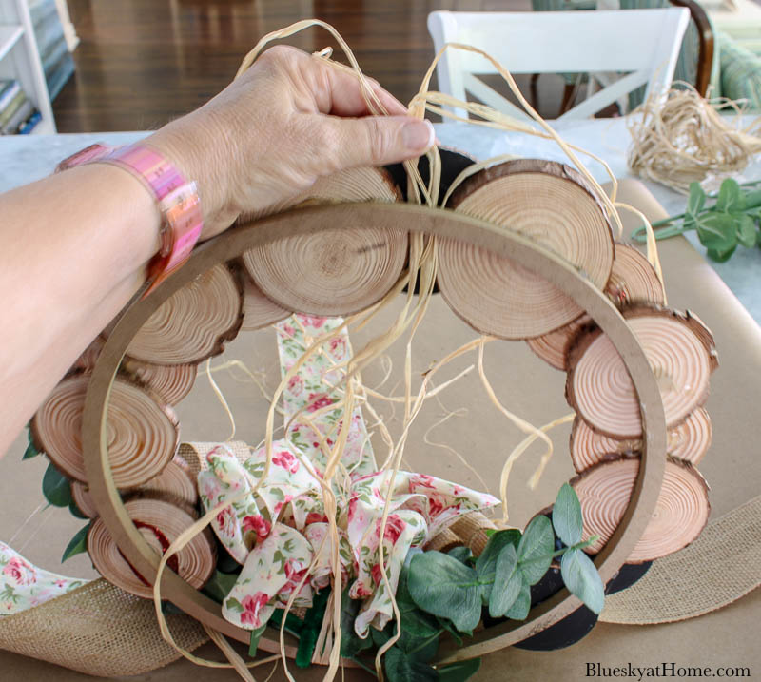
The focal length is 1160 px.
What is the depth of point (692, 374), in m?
0.717
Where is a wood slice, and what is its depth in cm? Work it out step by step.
Position in the image: (536, 220)
Edge pixels: (478, 330), (571, 168)
Span in the image = √((571 − 478)² + (330 − 168)²) = 187 px
Physical span ≈ 10.9 cm
Distance from the camera = focal length × physical span ÷ span in the image = 1160 × 10.9 ÷ 187 = 67.6 cm
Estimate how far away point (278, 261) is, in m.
0.685
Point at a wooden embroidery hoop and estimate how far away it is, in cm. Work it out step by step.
Position in the image: (353, 222)
Edge pixels: (87, 398), (657, 398)
Span in the image = 657 − 87 = 570 px
Physical span ≈ 34.3 cm
Distance from the camera = focal length × physical span ÷ span in the image = 1160 × 34.3 ÷ 570 = 69.8 cm
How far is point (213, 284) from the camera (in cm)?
69.5
